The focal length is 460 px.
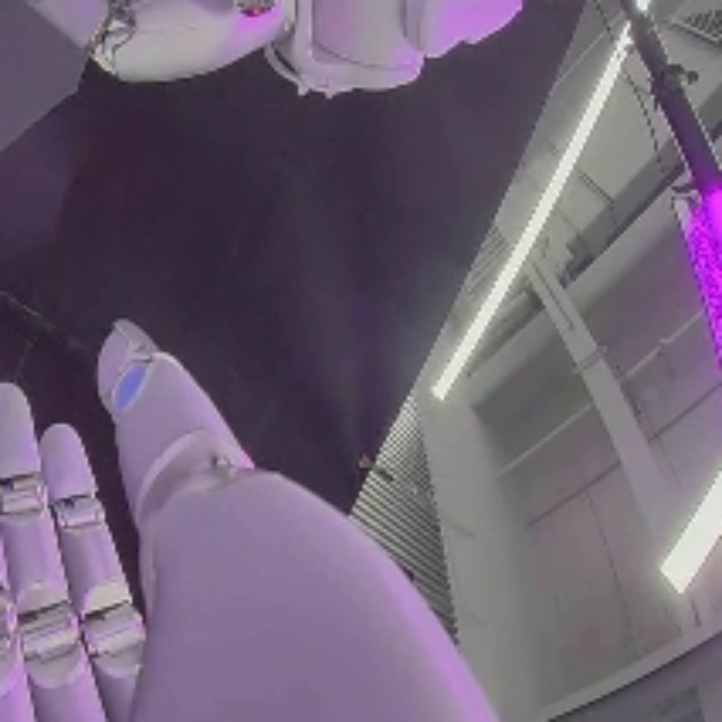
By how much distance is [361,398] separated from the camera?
1.25m

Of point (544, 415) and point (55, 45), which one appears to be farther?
point (544, 415)

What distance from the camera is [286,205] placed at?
1.03 metres

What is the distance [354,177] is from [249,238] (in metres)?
0.29

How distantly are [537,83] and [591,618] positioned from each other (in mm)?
2021

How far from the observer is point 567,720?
5.073 ft

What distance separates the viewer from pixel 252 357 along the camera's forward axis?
3.493ft

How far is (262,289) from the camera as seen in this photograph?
1046 millimetres

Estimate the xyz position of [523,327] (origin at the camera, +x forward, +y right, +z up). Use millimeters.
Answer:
(2780, 977, 189)

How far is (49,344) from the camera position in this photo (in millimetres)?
762

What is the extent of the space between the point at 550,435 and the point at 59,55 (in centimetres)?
274.7

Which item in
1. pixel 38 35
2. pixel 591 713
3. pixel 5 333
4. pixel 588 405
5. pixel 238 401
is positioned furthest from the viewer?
pixel 588 405

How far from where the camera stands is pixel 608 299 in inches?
114.94

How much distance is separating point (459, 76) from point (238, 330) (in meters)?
0.83

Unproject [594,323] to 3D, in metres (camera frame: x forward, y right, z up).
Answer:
(2.883, 1.501, 0.249)

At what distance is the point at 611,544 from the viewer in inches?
94.31

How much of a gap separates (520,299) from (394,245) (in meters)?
1.85

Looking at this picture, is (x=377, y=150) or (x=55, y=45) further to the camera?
(x=377, y=150)

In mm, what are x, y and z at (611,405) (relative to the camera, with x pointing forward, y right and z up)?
(2281, 1303, -113)

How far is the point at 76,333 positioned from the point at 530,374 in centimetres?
258.6

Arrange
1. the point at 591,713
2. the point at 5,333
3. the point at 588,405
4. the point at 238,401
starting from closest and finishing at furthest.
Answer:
the point at 5,333 < the point at 238,401 < the point at 591,713 < the point at 588,405

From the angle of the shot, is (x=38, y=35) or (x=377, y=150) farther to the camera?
(x=377, y=150)

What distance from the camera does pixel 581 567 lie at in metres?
2.40
